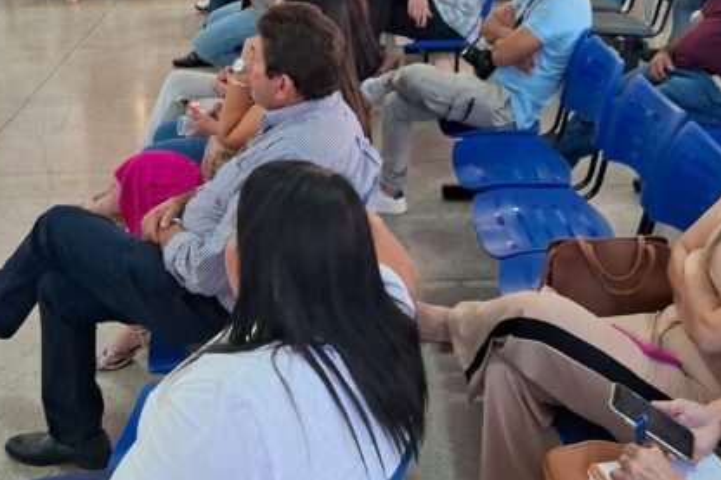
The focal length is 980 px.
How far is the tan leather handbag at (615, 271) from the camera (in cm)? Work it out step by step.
Endpoints: (542, 278), (669, 275)
Physical span ≈ 30.8 cm
Span in the image = √((669 - 542)² + (278 - 275)²) = 127 px
Distance = focal length · physical span / span in the image = 980 · 30.8 / 127 = 237.7 cm
